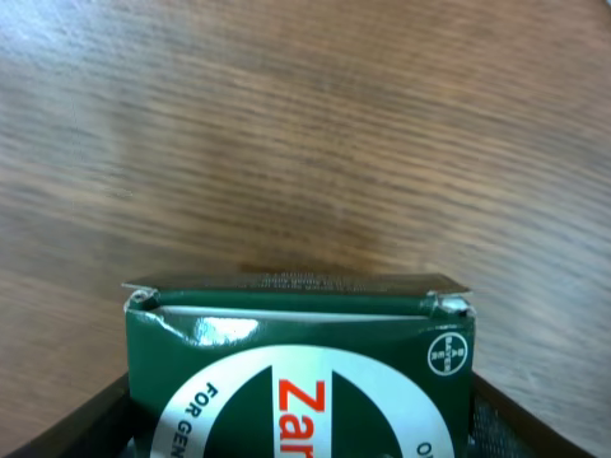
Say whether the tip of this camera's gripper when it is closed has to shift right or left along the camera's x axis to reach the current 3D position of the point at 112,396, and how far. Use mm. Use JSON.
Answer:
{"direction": "left", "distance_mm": 35}

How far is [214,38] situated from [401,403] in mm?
95

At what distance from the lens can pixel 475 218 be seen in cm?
11.1

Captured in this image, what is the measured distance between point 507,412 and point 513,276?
55 millimetres

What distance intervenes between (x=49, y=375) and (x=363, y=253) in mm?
101

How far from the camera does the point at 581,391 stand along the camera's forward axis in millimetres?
118

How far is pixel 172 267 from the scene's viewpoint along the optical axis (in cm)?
11.7

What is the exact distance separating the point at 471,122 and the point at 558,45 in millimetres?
28

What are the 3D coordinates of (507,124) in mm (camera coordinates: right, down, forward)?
(53, -27, 106)

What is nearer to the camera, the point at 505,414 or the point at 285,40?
the point at 505,414

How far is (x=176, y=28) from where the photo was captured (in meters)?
0.106

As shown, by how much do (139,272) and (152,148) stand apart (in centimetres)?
3.5

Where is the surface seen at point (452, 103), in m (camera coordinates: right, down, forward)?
(0.038, -0.033, 0.106)

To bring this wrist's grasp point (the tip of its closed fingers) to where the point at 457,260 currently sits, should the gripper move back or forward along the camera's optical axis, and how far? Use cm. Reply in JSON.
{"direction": "forward", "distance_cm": 1.8}

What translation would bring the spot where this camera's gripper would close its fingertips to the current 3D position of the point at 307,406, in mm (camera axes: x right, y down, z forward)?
(-1, -4, -24)

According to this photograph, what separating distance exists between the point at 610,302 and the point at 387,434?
0.083 m

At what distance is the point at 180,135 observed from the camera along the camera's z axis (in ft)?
0.364

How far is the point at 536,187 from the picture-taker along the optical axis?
0.356 feet

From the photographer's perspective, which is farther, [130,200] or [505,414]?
[130,200]

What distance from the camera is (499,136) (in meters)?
0.107

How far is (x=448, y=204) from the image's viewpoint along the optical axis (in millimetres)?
110

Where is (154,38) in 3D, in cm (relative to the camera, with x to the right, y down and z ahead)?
(-3.9, -4.9, 10.7)

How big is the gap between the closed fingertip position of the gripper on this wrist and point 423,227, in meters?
0.049

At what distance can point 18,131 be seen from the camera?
0.368ft

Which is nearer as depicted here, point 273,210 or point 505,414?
point 505,414
